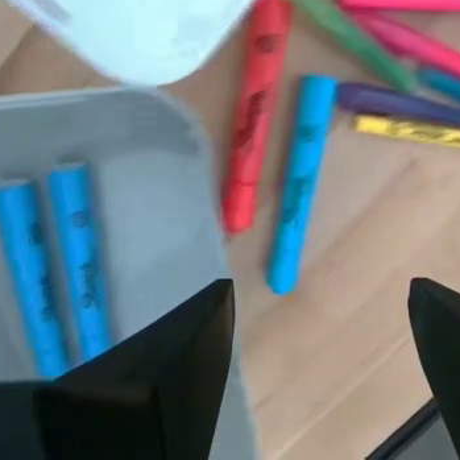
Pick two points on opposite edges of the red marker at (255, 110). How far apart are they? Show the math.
Real span: about 1.7 cm
Opposite edges: (236, 107), (271, 113)
Span in pixels = sqrt((271 - 236)^2 + (113 - 107)^2) = 36 px
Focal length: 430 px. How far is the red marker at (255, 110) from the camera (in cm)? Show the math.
Distance = focal length * real span / span in pixels = 430 * 1.7 / 36 = 20.3 cm
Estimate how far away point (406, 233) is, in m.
0.263
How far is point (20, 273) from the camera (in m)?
0.212
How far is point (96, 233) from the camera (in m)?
0.222
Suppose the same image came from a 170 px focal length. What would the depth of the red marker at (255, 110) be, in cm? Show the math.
Distance = focal length * real span / span in pixels = 170 * 1.7 / 36 = 8.0 cm
